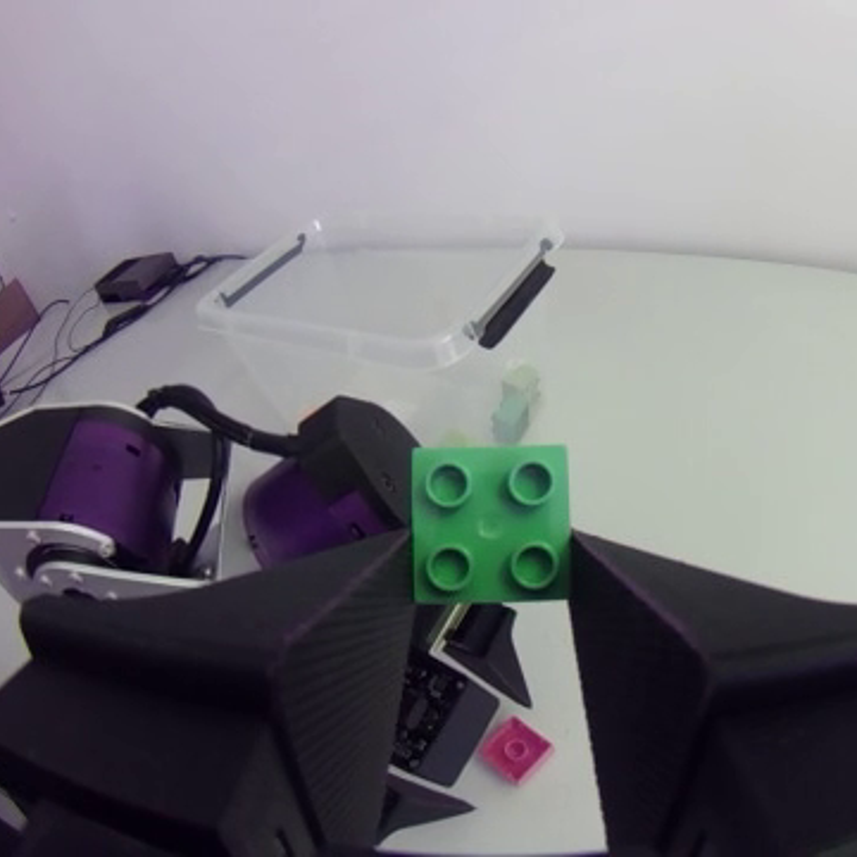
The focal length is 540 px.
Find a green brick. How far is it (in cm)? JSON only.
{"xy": [491, 515], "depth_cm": 10.9}
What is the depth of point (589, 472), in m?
0.446
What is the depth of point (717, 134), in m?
0.574
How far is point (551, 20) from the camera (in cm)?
54.4
